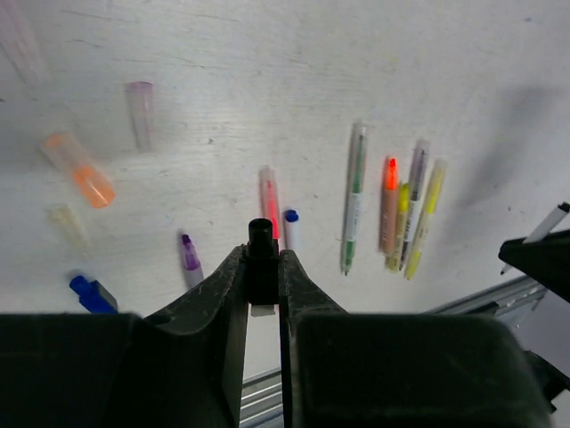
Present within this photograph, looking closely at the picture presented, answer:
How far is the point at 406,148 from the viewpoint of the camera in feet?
0.919

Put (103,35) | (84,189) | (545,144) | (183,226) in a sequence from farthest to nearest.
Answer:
(545,144) > (183,226) > (84,189) > (103,35)

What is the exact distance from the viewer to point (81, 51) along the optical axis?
0.147 metres

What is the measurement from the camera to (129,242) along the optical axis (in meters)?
0.206

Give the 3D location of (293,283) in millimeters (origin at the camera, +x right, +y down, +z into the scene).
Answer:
(4, 19, 102)

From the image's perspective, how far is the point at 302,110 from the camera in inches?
8.46

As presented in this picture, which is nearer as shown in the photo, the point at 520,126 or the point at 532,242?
the point at 532,242

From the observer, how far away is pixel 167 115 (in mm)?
178

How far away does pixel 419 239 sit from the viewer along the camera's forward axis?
357mm

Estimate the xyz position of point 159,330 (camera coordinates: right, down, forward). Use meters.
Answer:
(-0.014, 0.013, 0.041)

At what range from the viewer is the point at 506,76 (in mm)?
293

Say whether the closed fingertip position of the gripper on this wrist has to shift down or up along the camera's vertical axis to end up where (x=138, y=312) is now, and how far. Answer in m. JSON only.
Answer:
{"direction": "down", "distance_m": 0.048}

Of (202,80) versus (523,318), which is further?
(523,318)

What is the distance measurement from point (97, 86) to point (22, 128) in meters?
0.037

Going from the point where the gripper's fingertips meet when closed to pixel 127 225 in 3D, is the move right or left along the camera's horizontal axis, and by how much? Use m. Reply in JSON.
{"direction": "left", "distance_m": 0.081}

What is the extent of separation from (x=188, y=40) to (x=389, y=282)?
31.2cm

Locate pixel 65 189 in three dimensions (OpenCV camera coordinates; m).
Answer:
(-0.106, -0.014, 0.173)

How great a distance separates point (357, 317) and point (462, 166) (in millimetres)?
347

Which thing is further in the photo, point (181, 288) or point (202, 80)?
point (181, 288)

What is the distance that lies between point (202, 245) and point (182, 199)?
40 millimetres

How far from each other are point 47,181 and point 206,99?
0.287 ft

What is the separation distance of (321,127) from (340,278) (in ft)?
0.523

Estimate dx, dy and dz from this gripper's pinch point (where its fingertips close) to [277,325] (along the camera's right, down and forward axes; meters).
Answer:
(0.004, 0.083, 0.174)

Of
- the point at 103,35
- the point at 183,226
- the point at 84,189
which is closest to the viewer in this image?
the point at 103,35

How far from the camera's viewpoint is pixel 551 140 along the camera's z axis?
39.0 centimetres

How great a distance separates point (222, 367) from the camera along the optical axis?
0.076 metres

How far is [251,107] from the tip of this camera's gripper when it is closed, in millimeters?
93
